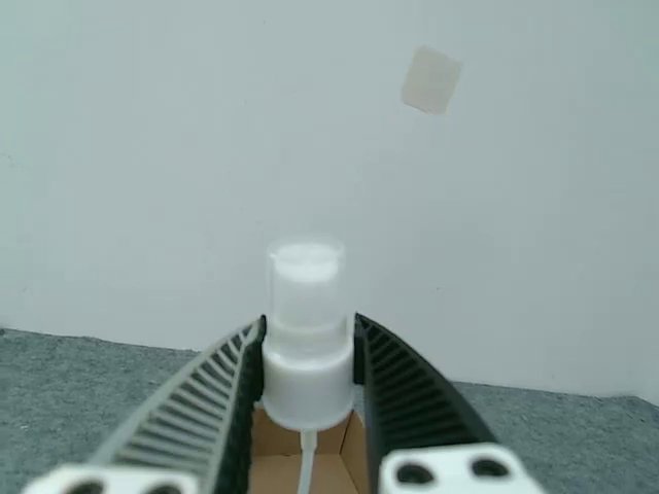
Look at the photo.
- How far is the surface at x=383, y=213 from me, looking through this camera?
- 21.8 inches
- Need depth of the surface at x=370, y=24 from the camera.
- 18.6 inches
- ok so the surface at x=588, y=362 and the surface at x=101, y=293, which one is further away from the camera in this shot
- the surface at x=588, y=362
